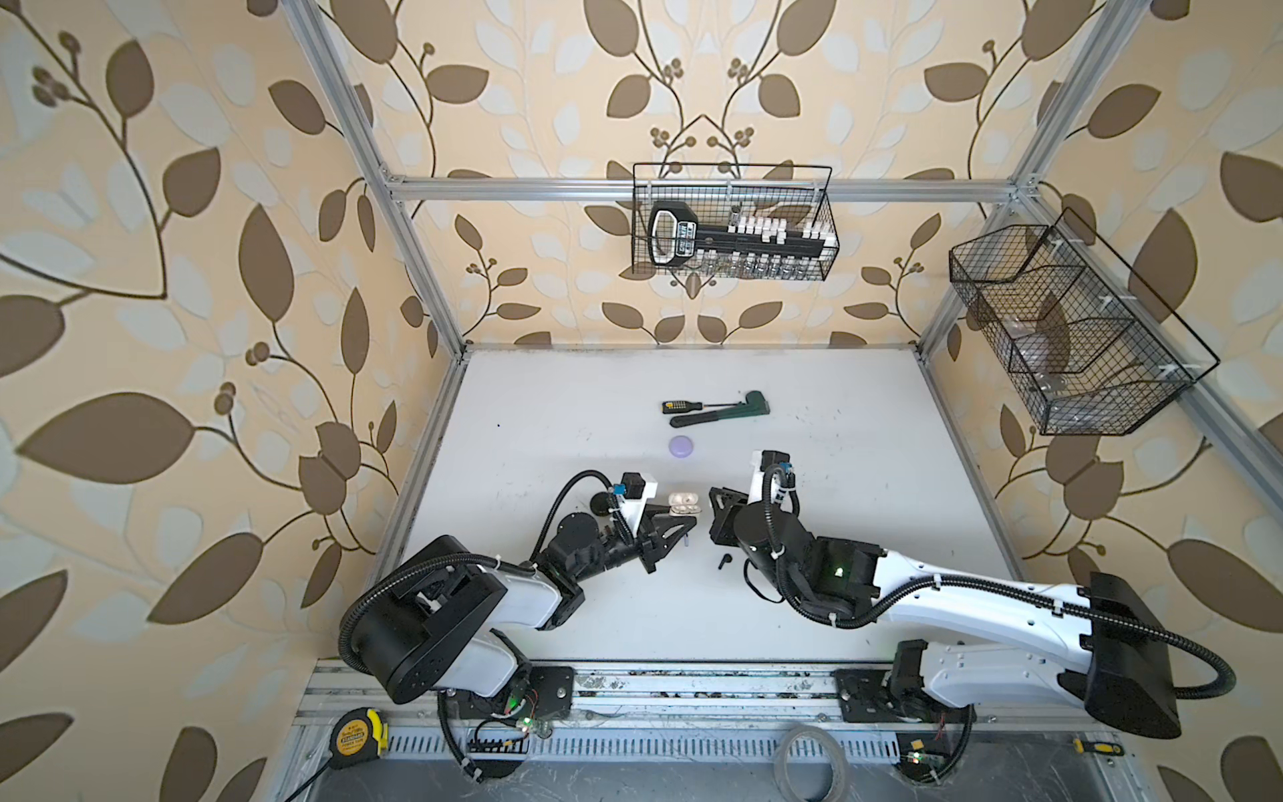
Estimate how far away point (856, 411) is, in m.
1.106
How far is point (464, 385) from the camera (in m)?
1.165
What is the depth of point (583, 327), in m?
1.222
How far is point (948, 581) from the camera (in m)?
0.484
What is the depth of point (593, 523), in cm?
67.1
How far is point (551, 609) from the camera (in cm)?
63.8
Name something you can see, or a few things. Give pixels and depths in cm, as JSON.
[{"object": "green handled tool", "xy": [689, 413], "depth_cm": 109.1}, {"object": "purple round earbud case", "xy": [681, 446], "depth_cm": 104.0}, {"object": "yellow tape measure", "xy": [359, 736], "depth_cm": 69.4}]
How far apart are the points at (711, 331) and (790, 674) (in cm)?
75.6
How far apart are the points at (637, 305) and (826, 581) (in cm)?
79.2
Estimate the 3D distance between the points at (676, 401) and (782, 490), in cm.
47.3
